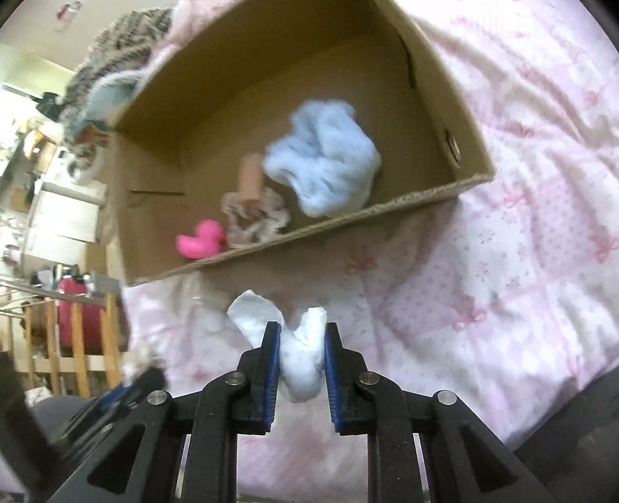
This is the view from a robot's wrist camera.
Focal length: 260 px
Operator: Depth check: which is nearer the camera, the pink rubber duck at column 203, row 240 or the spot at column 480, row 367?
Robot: the spot at column 480, row 367
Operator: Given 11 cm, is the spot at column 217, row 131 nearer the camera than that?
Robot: no
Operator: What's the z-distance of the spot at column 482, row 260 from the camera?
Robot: 14 cm
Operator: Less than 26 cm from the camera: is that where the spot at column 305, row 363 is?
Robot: yes
